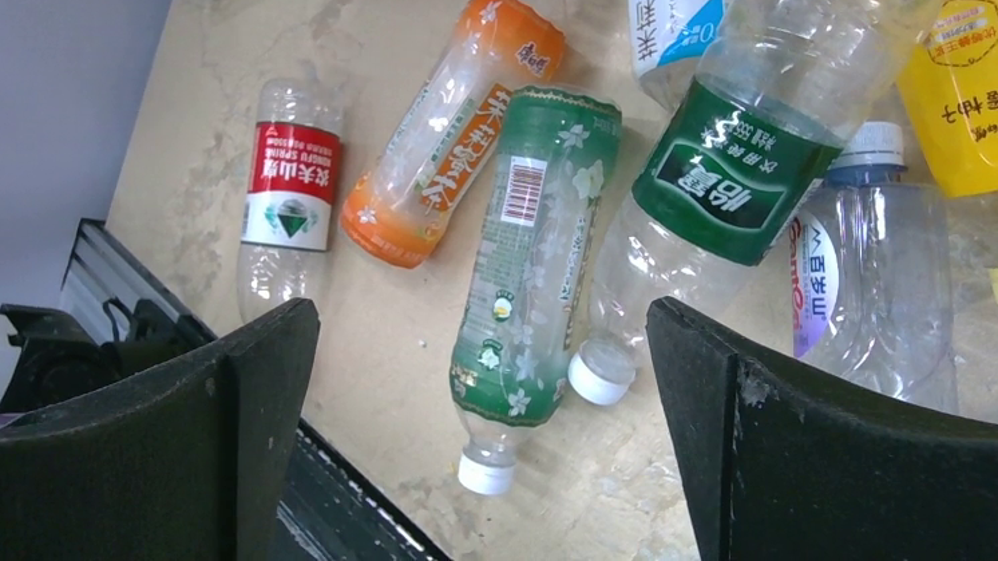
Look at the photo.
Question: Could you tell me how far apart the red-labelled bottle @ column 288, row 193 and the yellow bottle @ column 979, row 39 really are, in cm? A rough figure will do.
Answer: 39 cm.

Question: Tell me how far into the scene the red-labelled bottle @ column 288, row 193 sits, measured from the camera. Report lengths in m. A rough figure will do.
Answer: 0.42 m.

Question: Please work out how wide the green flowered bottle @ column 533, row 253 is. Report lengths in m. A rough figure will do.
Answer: 0.06 m.

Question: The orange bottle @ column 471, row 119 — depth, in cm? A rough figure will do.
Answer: 33 cm.

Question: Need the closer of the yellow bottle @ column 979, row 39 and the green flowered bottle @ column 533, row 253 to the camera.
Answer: The yellow bottle.

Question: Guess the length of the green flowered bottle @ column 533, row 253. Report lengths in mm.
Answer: 218 mm.

